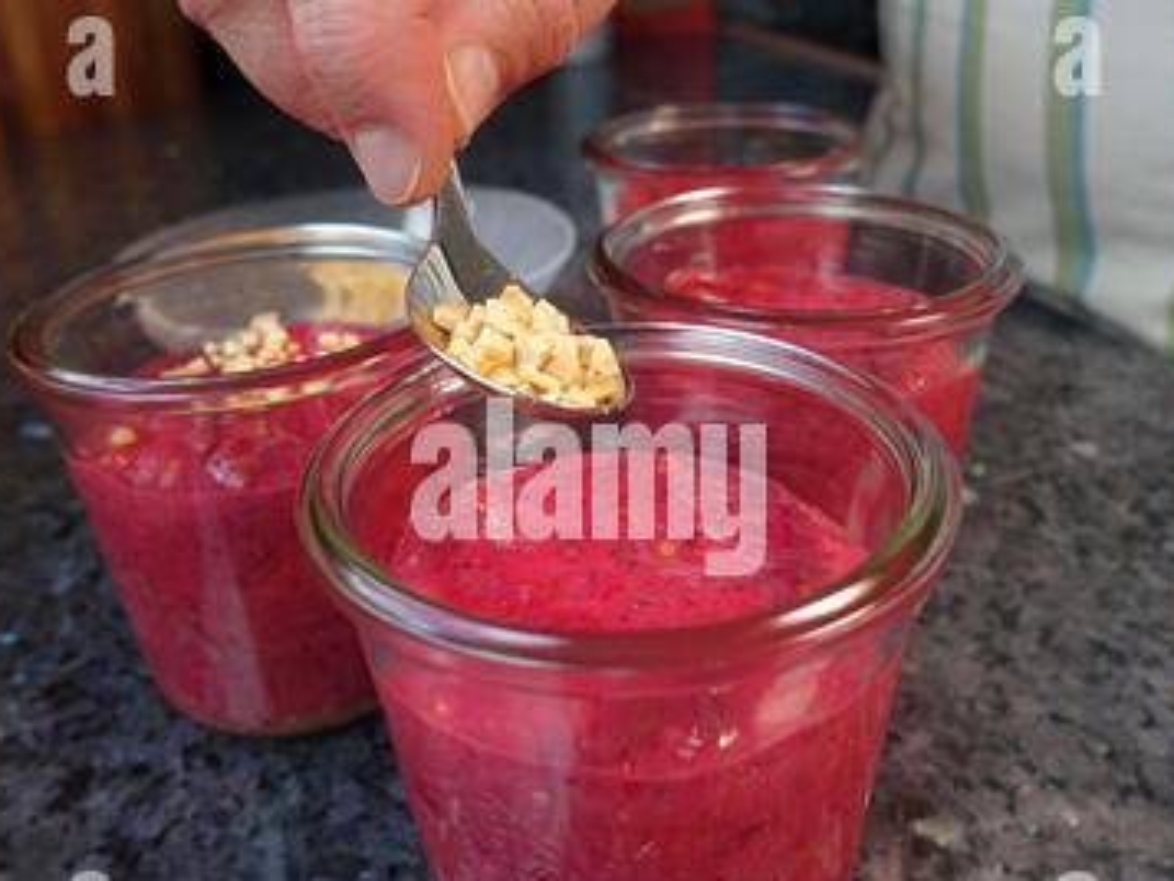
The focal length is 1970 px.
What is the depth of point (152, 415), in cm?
31.6
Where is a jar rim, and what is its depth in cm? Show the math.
Position in the image: (659, 645)
Opposite edges: (304, 534), (961, 501)
Size in pixels = √((961 - 304)² + (534 - 501)²) = 658 px
True size ≈ 8.8 cm
Depth = focal length · true size / size in pixels = 1970 · 8.8 / 658 = 26.3 cm
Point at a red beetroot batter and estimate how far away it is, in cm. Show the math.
Position in the image: (639, 764)
Opposite edges: (383, 691), (856, 823)
Size in pixels = √((856 - 383)² + (823 - 691)²) = 491 px
True size ≈ 6.7 cm
Depth = focal length · true size / size in pixels = 1970 · 6.7 / 491 = 26.9 cm
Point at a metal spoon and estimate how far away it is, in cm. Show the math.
Position in the image: (475, 284)
Opposite edges: (435, 198), (557, 419)
Size in pixels = √((557 - 435)² + (419 - 198)²) = 252 px
True size ≈ 4.1 cm
Depth = focal length · true size / size in pixels = 1970 · 4.1 / 252 = 32.1 cm
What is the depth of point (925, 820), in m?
0.32
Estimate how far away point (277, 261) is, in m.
0.38
